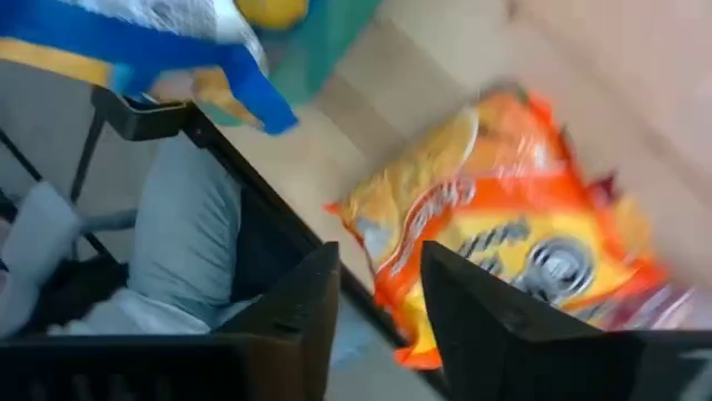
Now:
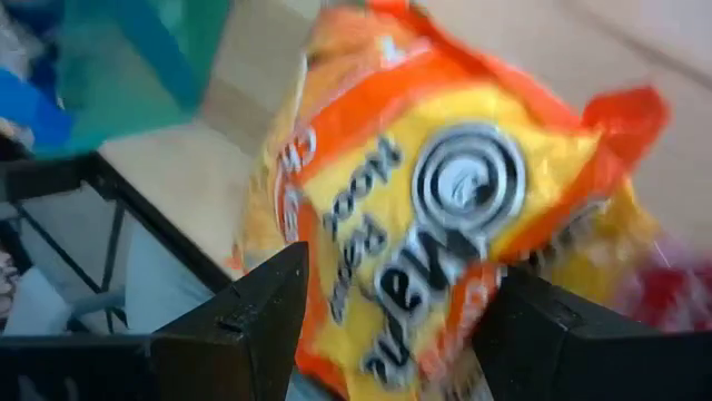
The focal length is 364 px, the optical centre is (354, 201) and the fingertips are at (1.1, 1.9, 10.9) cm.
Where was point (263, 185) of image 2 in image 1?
[405, 187]
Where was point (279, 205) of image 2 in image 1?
[416, 207]
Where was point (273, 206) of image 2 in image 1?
[407, 203]
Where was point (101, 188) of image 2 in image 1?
[196, 137]
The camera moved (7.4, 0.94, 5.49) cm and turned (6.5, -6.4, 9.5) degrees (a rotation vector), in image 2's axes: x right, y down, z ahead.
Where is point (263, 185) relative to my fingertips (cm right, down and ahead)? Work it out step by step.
In image 1: (405, 187)
Lens distortion: small
With the camera's turn undone = (405, 187) rotated by (-6.5, 6.4, -9.5) degrees = (448, 216)
Disparity in x = 448 − 263 = 185 px
Pixels from centre = 448 − 354 = 94 px
Depth = (focal length × move right − pixels from centre × move ahead) ÷ disparity = (364 × 7.4 − 94 × 5.49) ÷ 185 = (2693.6 − 516.06) ÷ 185 = 2177.54 ÷ 185 = 11.8 cm
Right of the camera = (x − centre x) × depth ÷ focal length = (263 − 354) × 11.8 ÷ 364 = -2.9 cm
Down from the camera = (y − centre y) × depth ÷ focal length = (185 − 201) × 11.8 ÷ 364 = -0.5 cm
From the fingertips = (right, down, depth) − fingertips = (-2.9, -0.5, 11.8) − (1.1, 1.9, 10.9) = (-4.0, -2.4, 0.9) cm
Between the fingers? no
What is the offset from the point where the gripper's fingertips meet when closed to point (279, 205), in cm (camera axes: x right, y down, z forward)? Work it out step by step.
In image 1: (416, 207)
Lens distortion: small
With the camera's turn undone = (416, 207) rotated by (-6.5, 6.4, -9.5) degrees = (463, 235)
Disparity in x = 463 − 279 = 184 px
Pixels from centre = 463 − 354 = 109 px
Depth = (focal length × move right − pixels from centre × move ahead) ÷ disparity = (364 × 7.4 − 109 × 5.49) ÷ 184 = (2693.6 − 598.41) ÷ 184 = 2095.19 ÷ 184 = 11.4 cm
Right of the camera = (x − centre x) × depth ÷ focal length = (279 − 354) × 11.4 ÷ 364 = -2.3 cm
Down from the camera = (y − centre y) × depth ÷ focal length = (205 − 201) × 11.4 ÷ 364 = 0.1 cm
From the fingertips = (right, down, depth) − fingertips = (-2.3, 0.1, 11.4) − (1.1, 1.9, 10.9) = (-3.4, -1.8, 0.5) cm
Between the fingers? maybe
